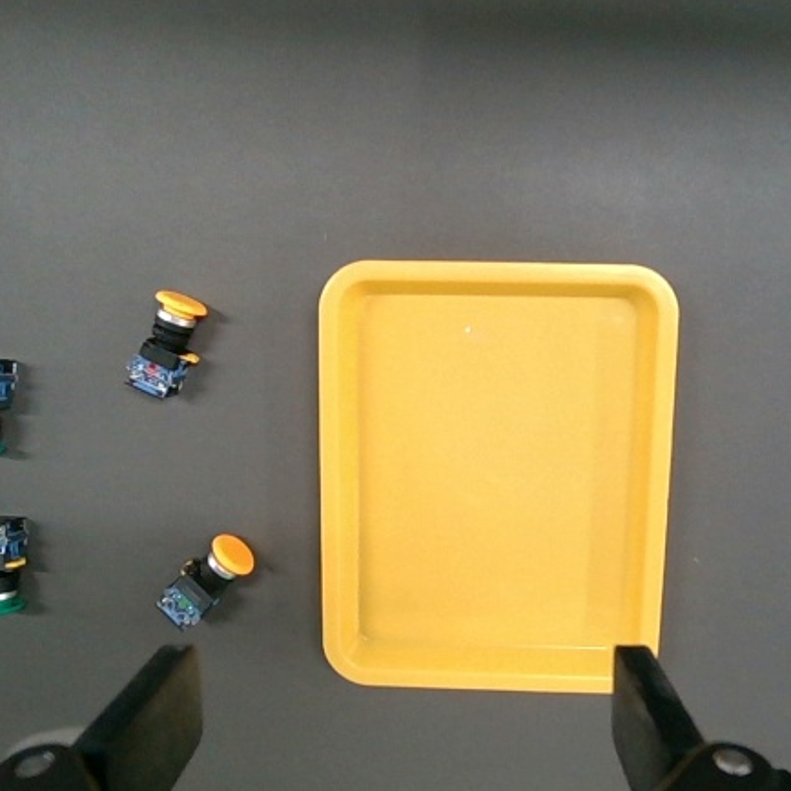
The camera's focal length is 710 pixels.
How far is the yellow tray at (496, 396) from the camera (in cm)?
55.6
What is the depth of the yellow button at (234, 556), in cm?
58.0
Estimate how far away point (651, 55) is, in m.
0.518
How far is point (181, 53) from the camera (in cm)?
53.5
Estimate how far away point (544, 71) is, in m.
0.523
